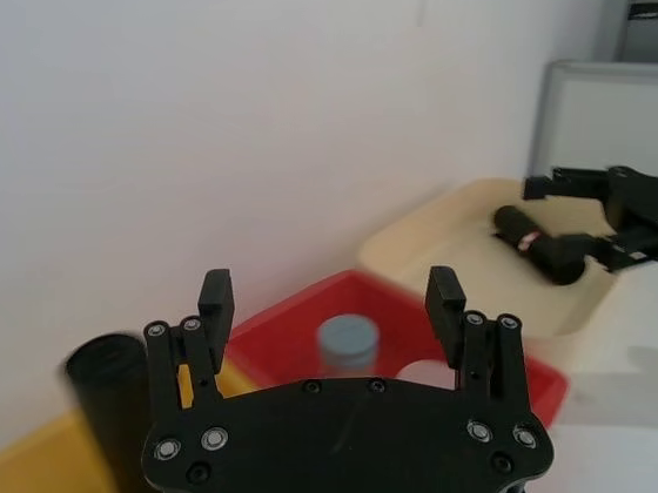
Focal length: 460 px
Input: Of the spot at pixel (227,134) and the spot at pixel (494,295), which sits deeper in the scene?
Output: spot at pixel (494,295)
Input: Depth to the spot at pixel (405,418), please. (in cm) Leave out the unit.
Output: 11.7
Input: depth from camera for the spot at pixel (320,184)
(in cm) Leave out the unit.
Output: 51.6
Input: Quick one: depth of the spot at pixel (505,173) in cm? Leave out the unit.
Output: 92.2
